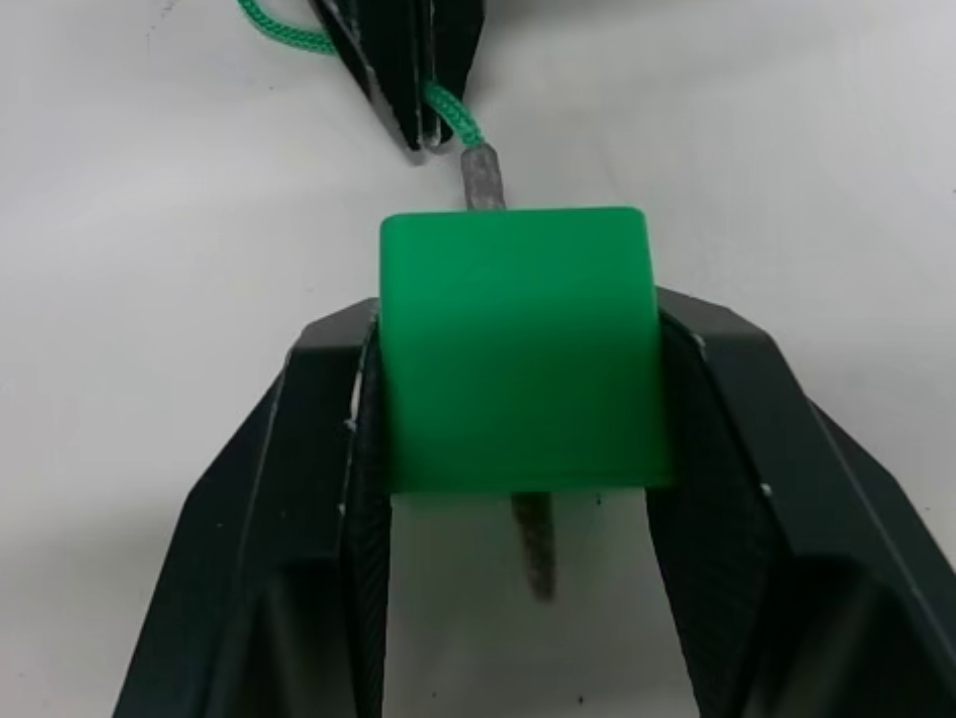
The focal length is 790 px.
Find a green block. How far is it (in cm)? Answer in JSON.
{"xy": [518, 314], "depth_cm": 7.8}
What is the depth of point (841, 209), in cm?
11.2
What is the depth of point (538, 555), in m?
0.090
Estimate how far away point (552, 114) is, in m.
0.117
